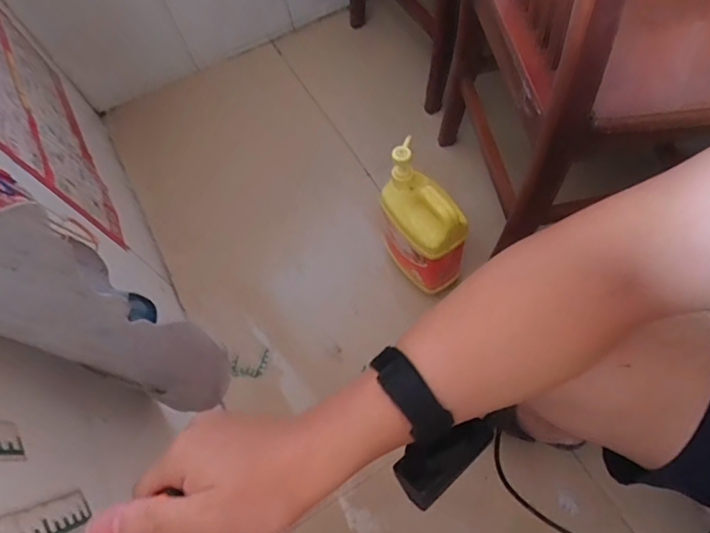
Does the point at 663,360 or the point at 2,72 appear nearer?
the point at 663,360

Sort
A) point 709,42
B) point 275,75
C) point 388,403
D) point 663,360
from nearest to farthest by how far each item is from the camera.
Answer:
point 388,403, point 663,360, point 709,42, point 275,75

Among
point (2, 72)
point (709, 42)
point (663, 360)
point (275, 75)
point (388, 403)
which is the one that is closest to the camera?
point (388, 403)

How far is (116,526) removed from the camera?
0.255m

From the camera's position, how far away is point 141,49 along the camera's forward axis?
3.539 ft

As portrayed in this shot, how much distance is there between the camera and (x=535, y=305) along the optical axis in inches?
11.70

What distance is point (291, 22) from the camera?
112.8 cm

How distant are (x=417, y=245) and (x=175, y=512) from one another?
1.726ft

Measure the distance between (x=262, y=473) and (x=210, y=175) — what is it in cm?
116.1

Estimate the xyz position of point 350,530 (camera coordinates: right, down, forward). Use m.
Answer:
(-0.004, 0.395, 0.738)

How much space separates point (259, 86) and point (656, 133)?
926mm

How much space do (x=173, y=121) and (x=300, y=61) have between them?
0.344m

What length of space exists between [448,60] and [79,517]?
0.823 metres

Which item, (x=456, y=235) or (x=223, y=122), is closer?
(x=456, y=235)

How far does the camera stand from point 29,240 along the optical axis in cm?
29.8

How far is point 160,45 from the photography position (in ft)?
3.562

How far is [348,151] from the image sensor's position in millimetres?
1017

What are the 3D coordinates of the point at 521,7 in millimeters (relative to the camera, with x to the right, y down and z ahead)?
(208, -323, 593)

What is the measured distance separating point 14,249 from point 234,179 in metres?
1.091

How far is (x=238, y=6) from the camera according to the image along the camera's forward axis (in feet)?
3.529

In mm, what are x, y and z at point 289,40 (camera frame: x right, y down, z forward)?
(-145, -516, 1136)

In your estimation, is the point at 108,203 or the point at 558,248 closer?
the point at 558,248

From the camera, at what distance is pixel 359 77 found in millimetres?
1099
